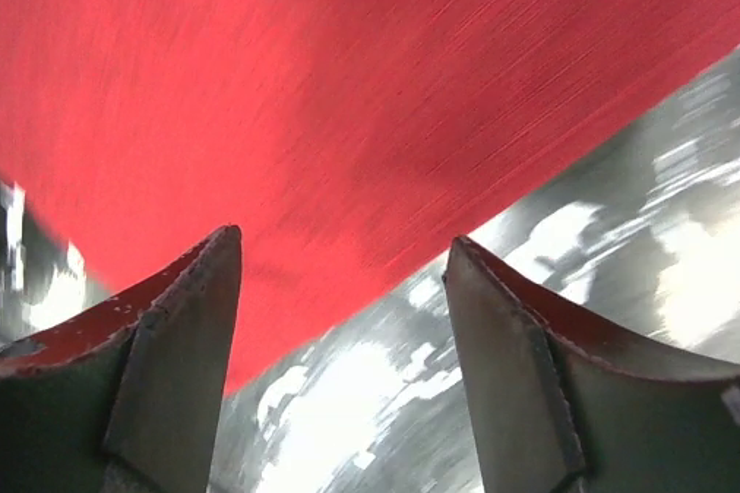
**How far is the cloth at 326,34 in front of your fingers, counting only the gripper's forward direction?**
6.6 centimetres

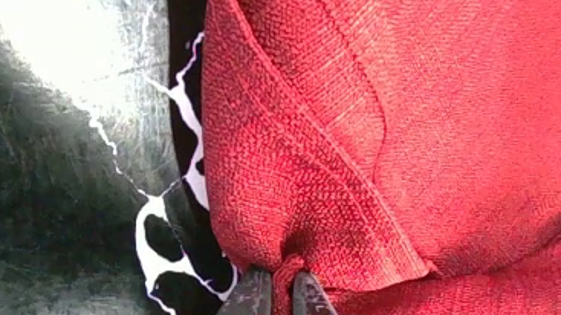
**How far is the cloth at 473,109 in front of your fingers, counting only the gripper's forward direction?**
5.6 centimetres

